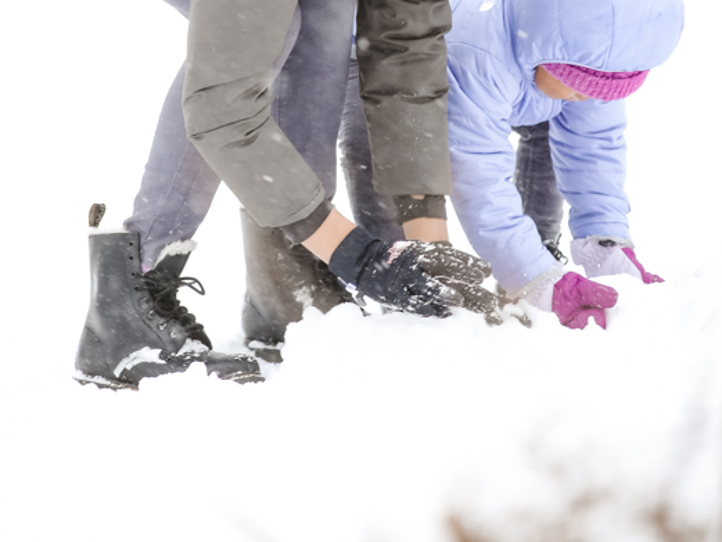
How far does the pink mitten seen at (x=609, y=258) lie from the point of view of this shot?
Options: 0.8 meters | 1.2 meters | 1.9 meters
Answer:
1.9 meters
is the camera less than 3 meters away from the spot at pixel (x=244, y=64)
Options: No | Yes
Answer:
Yes
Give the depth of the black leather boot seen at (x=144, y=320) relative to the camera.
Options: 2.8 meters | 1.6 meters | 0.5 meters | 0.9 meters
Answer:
1.6 meters
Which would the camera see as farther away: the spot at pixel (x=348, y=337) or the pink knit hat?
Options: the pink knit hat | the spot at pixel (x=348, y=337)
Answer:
the pink knit hat
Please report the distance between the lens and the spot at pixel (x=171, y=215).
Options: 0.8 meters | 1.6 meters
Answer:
1.6 meters
